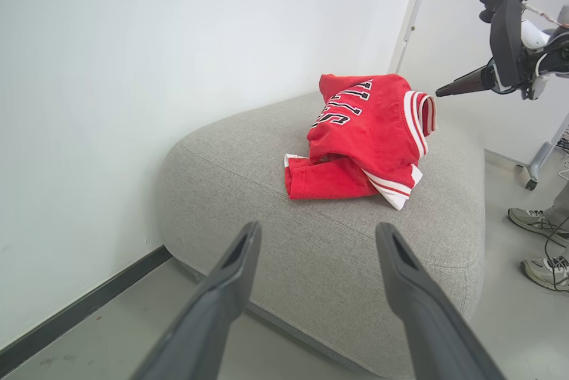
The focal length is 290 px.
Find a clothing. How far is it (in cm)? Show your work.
Pixel: (373, 126)
Edge pixels: (308, 132), (426, 145)
Span in pixels = √((426 − 308)² + (145 − 132)²) = 119 px
Physical span ≈ 16.4 cm
Distance = focal length × physical span / span in pixels = 290 × 16.4 / 119 = 40.0 cm
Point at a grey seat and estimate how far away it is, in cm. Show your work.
Pixel: (318, 294)
Edge pixels: (158, 193), (483, 263)
Span in pixels = √((483 − 158)² + (263 − 193)²) = 332 px
Physical span ≈ 51.8 cm
Distance = focal length × physical span / span in pixels = 290 × 51.8 / 332 = 45.2 cm
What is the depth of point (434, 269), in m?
0.373
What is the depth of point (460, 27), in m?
1.273
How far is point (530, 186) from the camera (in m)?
1.512
